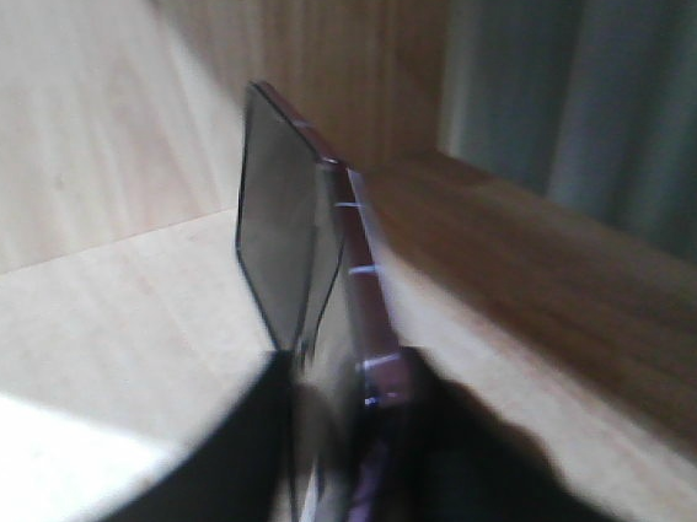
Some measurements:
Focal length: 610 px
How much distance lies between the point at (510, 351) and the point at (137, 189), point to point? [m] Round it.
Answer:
0.17m.
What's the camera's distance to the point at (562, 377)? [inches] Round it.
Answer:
8in.
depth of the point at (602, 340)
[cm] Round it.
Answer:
23cm.
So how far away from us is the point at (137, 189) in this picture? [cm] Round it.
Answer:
26cm.
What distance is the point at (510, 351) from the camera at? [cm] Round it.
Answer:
22cm.
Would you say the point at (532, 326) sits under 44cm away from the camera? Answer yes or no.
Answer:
Yes.
